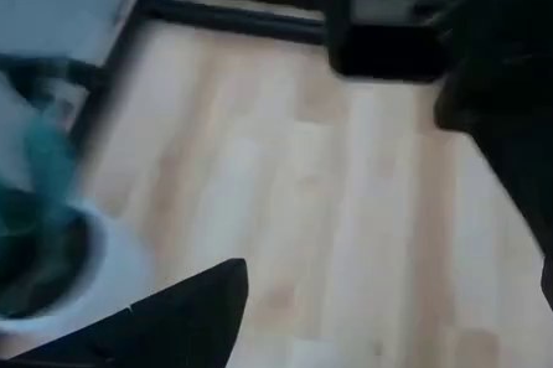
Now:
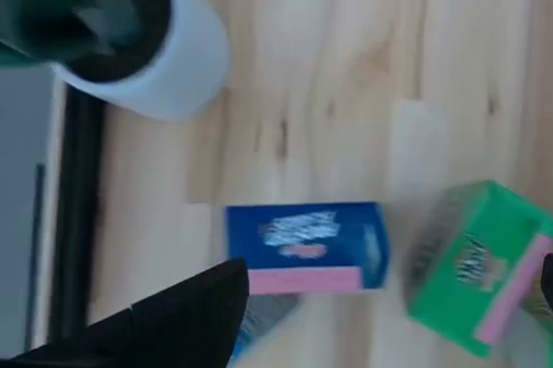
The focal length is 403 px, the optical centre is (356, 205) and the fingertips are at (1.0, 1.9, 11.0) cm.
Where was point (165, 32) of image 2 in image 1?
[80, 269]
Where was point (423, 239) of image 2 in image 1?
out of view
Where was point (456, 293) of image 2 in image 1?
out of view
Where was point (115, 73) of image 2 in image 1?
[30, 308]
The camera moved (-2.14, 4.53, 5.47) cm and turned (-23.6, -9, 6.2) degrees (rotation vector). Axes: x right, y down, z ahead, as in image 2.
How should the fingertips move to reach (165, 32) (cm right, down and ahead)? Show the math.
Match in image 1: (80, 269)
Lens distortion: small
Without the rotation = (80, 269) rotated by (23.6, 9, -6.2) degrees = (162, 126)
Shift in y = 126 − 32 = 94 px
Pixels from centre = 126 − 205 = -79 px
Depth = (focal length × move down − pixels from centre × move ahead) / shift = (403 × 4.53 − (-79) × 5.47) / 94 = (1825.59 − (-432.13)) / 94 = 2257.72 / 94 = 24.0 cm
Right of the camera ≈ -11.5 cm
Down from the camera ≈ -10.4 cm
Offset = (right, down, depth) − fingertips = (-11.5, -10.4, 24.0) − (1.0, 1.9, 11.0) = (-12.5, -12.3, 13.0) cm
Between the fingers? no
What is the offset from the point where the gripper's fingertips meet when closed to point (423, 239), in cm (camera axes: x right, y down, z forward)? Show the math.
Match in image 1: out of view, so can't triangulate
Depth ≈ 28.9 cm
Right of the camera = (x − centre x) × depth / focal length = (423 − 356) × 28.9 / 403 = 4.8 cm
Down from the camera = (y − centre y) × depth / focal length = (239 − 205) × 28.9 / 403 = 2.4 cm
Offset = (right, down, depth) − fingertips = (4.8, 2.4, 28.9) − (1.0, 1.9, 11.0) = (3.8, 0.5, 17.9) cm
Between the fingers? no
